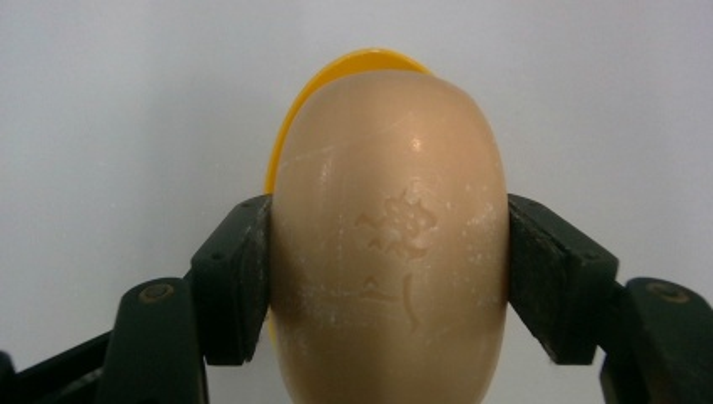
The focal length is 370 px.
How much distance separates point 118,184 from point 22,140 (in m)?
0.047

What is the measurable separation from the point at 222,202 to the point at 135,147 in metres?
0.047

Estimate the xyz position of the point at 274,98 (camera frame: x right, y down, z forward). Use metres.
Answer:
(-0.037, -0.048, 0.169)

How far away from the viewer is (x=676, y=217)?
0.568 ft

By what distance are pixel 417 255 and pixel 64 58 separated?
191 mm

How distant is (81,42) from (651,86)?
0.275 m

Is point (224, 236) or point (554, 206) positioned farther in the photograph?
point (554, 206)

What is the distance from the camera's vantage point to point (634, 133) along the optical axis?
0.580 feet

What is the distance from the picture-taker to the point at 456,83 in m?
0.175

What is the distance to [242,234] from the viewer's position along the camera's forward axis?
0.243 feet

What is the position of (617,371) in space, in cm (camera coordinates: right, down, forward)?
(4.6, 3.0, 6.4)

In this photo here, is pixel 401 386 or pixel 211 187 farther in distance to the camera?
pixel 211 187

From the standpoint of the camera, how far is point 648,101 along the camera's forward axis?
0.588ft

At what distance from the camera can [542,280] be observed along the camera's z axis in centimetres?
7.4

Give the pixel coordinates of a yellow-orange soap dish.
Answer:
(290,133)

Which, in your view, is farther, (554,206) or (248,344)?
(554,206)

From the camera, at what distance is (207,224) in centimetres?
16.2

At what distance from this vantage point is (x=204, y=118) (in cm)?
16.7
